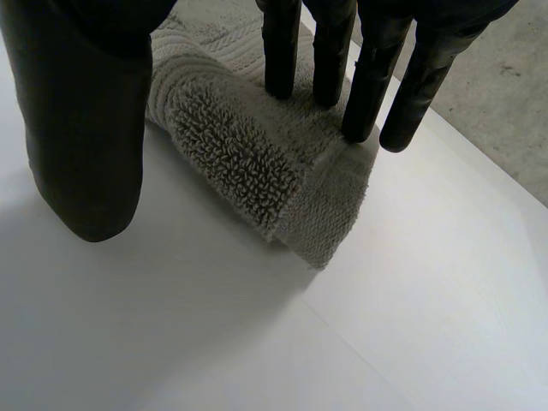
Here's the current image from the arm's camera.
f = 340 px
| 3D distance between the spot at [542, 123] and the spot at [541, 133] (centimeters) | 1.4 |
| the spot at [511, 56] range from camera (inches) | 19.3 |
